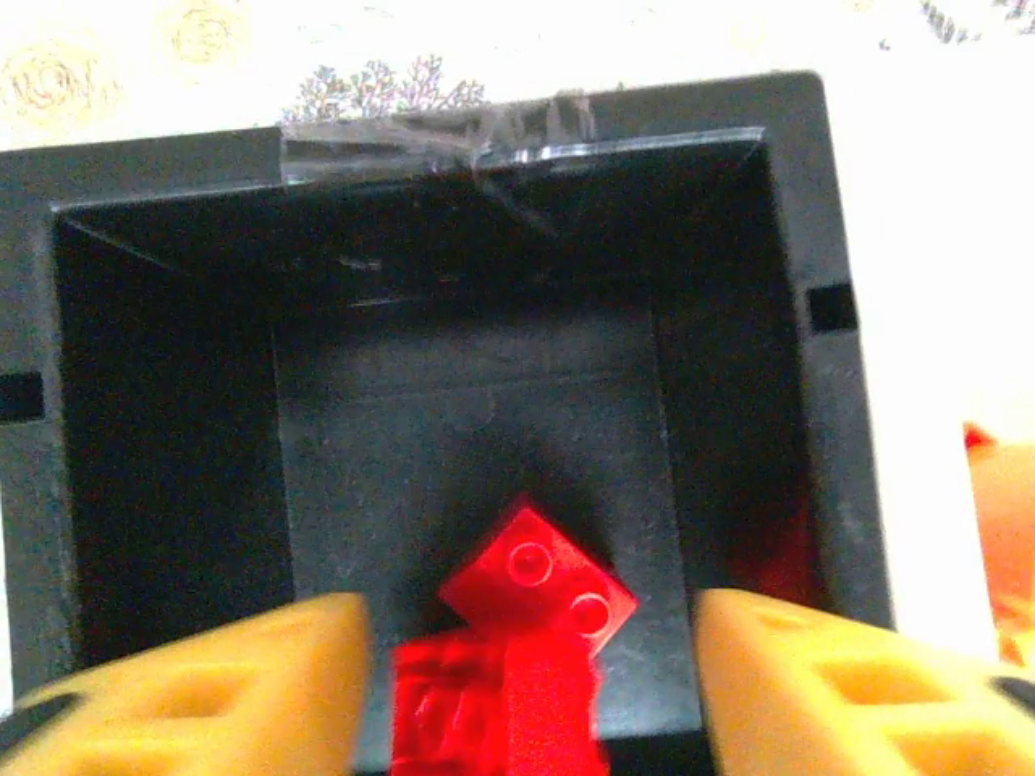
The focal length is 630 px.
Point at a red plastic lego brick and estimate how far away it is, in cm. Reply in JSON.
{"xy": [534, 581], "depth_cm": 12.6}
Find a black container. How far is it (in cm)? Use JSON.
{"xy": [278, 392], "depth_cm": 15.9}
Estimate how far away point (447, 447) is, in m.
0.159
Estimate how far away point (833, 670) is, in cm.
7.0
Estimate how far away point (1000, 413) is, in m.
0.164
